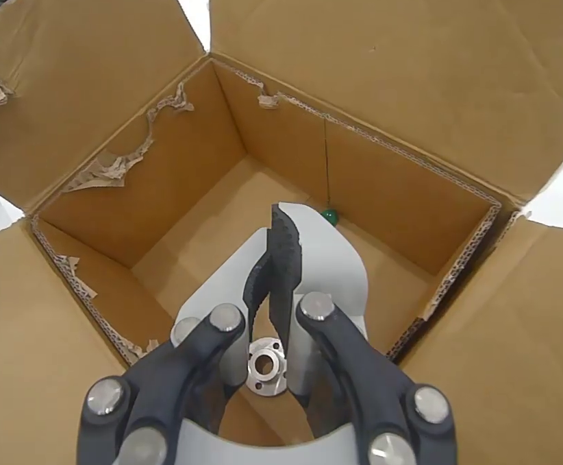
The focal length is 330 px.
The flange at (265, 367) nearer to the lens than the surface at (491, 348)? no
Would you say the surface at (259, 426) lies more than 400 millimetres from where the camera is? no
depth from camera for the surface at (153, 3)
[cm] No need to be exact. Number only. 26
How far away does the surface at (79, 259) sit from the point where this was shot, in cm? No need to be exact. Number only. 26
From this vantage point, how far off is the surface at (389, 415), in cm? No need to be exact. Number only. 6
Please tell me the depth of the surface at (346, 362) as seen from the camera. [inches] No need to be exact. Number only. 3
